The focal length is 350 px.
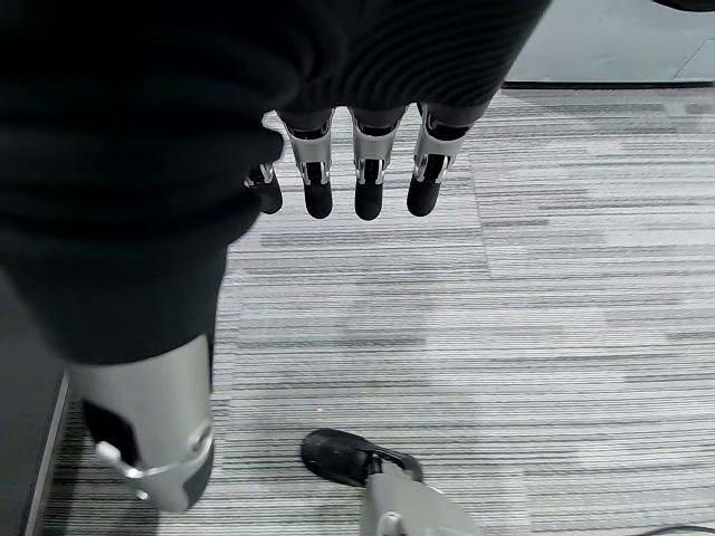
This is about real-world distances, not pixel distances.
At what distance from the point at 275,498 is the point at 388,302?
0.352 metres

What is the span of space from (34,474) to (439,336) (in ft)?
1.736

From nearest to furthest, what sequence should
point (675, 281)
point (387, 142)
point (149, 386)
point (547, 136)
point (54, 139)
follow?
point (54, 139)
point (149, 386)
point (387, 142)
point (675, 281)
point (547, 136)

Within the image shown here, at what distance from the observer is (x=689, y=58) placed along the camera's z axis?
2.256 feet

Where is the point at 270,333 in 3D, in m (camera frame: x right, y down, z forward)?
(-0.121, 0.085, 0.608)

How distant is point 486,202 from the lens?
681 millimetres

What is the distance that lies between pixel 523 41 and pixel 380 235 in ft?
1.959

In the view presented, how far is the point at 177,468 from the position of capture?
7.6cm

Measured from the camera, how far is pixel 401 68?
7.2 cm

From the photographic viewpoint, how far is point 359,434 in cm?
54.8

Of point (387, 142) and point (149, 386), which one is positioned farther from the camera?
point (387, 142)

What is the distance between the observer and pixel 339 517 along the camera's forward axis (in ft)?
1.685

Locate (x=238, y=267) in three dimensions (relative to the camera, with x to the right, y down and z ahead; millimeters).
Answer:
(-189, -31, 651)

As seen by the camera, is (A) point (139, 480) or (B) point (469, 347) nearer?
(A) point (139, 480)

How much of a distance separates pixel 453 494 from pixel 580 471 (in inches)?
7.55

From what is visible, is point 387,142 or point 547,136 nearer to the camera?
point 387,142

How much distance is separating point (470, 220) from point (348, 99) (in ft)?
2.099

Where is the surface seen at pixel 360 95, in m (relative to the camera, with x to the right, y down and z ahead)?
(0.004, -0.043, 0.080)

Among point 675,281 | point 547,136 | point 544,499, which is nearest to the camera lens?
point 544,499

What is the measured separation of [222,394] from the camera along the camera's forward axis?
22.72 inches

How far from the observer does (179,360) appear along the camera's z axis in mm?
64

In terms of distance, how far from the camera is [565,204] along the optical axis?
0.674 m

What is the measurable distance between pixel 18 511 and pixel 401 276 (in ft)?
1.814
